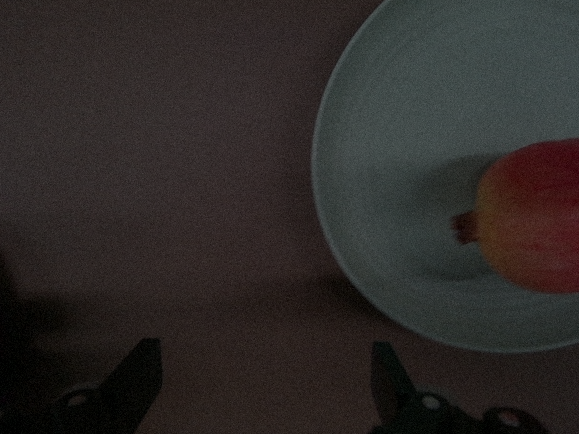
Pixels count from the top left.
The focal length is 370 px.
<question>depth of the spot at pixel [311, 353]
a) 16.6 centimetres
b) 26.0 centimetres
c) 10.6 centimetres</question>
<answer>b</answer>
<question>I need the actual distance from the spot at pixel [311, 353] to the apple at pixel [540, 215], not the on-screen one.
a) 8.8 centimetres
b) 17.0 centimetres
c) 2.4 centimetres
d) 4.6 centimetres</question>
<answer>b</answer>
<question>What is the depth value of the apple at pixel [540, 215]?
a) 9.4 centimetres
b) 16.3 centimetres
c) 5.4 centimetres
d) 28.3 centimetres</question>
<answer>b</answer>
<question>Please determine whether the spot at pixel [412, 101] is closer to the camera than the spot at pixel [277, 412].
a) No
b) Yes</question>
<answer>b</answer>
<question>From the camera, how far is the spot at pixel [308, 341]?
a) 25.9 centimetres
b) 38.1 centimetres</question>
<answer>a</answer>
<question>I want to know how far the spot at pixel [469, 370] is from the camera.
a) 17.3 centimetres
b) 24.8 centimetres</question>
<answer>b</answer>
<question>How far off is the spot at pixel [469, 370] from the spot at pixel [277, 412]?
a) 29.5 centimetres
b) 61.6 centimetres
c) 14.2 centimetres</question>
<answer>c</answer>
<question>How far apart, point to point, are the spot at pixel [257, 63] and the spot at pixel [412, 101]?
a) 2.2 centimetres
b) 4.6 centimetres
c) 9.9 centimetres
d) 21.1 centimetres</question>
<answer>c</answer>
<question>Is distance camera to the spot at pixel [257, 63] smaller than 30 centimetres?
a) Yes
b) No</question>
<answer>a</answer>
